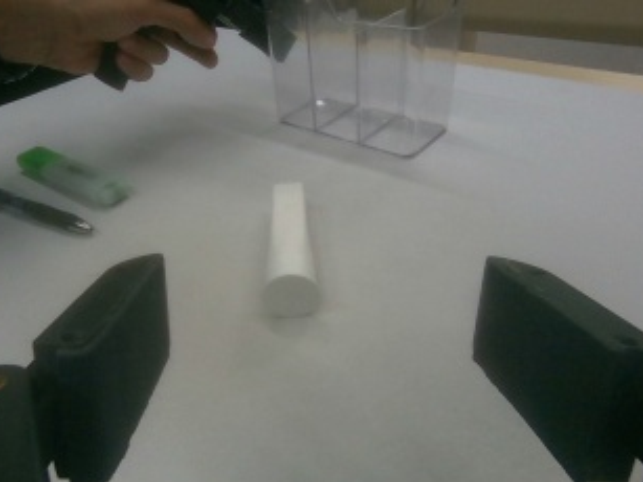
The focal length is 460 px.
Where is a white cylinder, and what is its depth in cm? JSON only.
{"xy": [290, 252], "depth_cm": 21.8}
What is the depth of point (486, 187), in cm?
28.3
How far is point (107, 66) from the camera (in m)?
0.337
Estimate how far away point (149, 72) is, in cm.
34.9
